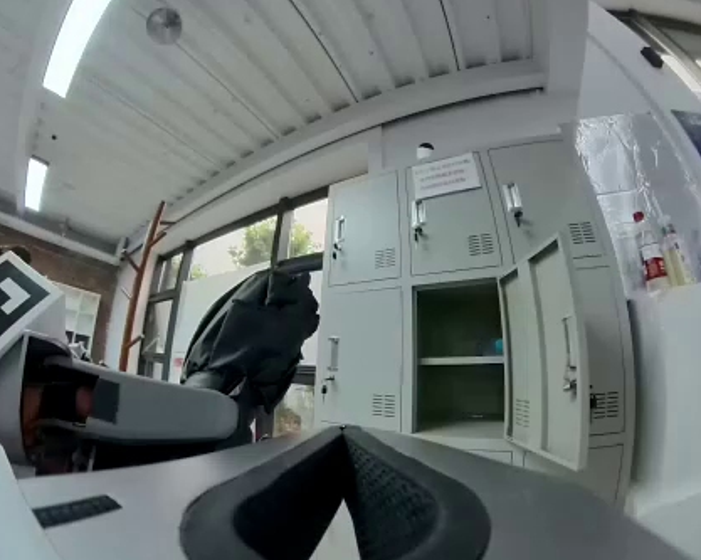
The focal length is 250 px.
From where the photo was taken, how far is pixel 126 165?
6.267 ft

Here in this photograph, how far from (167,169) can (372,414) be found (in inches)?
109.11

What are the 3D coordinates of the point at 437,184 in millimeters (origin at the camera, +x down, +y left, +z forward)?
(-322, -291, 807)

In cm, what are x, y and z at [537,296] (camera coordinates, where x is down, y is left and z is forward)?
(3.0, -39.7, 47.3)

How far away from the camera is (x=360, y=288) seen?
2.692 ft

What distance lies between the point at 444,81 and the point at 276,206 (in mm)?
1733

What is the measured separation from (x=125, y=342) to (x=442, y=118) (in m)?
2.02

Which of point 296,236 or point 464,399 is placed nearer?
point 464,399

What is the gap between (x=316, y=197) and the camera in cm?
215.2

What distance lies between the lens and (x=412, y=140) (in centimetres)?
151.5

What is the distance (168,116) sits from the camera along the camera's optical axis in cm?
154.7

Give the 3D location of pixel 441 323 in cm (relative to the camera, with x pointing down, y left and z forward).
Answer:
(18.4, -39.0, 104.3)

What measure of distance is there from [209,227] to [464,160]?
9.194 ft

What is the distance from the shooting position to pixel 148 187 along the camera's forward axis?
7.505 ft

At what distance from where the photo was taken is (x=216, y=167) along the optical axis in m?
2.19

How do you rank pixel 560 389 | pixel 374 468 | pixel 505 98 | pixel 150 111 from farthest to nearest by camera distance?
pixel 150 111, pixel 505 98, pixel 560 389, pixel 374 468

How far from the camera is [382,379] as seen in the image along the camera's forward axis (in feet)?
2.27

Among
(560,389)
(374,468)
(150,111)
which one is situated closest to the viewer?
(374,468)

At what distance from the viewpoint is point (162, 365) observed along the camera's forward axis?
2.58 meters

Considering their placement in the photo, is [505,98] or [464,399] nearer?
[464,399]

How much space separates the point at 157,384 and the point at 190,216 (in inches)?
121.24

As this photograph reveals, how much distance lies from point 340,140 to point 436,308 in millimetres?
1421
